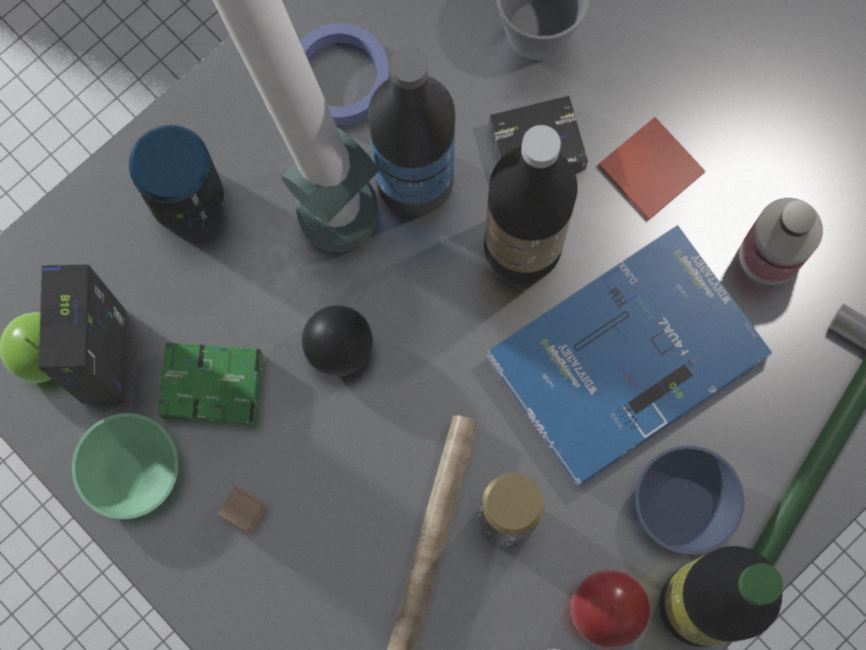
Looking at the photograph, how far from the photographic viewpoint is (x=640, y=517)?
1.498 m

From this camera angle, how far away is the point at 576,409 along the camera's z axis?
1532mm

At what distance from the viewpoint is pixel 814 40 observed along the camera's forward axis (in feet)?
5.374

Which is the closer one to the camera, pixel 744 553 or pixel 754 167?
pixel 744 553

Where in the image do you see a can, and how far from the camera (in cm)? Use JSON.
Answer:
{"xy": [511, 509], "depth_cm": 140.3}

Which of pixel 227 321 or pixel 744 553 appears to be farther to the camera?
pixel 227 321

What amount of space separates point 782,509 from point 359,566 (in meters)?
0.393

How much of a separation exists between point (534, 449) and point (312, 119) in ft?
1.321

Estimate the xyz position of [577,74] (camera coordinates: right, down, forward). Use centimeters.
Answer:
(14.3, -24.9, 163.1)

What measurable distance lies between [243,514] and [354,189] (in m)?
0.315

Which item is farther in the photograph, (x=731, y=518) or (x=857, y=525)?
(x=857, y=525)

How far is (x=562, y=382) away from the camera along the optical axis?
1538mm

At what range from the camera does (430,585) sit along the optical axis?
4.927 feet

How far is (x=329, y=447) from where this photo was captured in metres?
1.551

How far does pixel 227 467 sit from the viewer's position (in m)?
1.547

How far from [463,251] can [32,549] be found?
97.2 centimetres

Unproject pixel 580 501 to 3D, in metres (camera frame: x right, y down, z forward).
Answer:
(0.138, 0.165, 1.539)

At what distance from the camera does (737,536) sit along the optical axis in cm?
153.1
